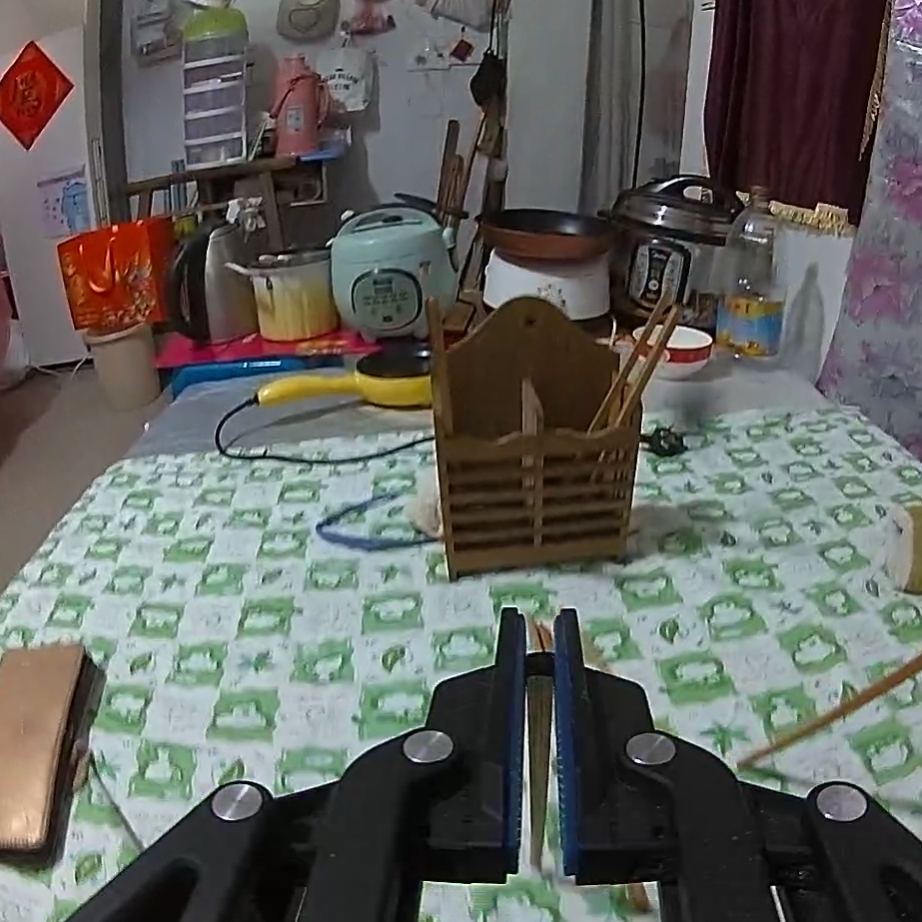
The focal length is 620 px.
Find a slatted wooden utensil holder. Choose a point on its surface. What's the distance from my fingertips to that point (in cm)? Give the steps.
Where the fingertips would meet: at (538, 633), depth ≈ 13.1 cm
Slatted wooden utensil holder: at (533, 489), depth ≈ 44.3 cm
Forward = object depth − fingertip depth = 44.3 − 13.1 = 31.2 cm
Right of the fingertips ≈ -0.4 cm
Down from the fingertips ≈ -2.3 cm
Distance = √(forward² + right² + down²) = √(31.2² + (-0.4)² + (-2.3)²) = 31.3 cm
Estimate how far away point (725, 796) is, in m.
0.069
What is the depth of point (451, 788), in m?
0.076
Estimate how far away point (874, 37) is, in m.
0.604
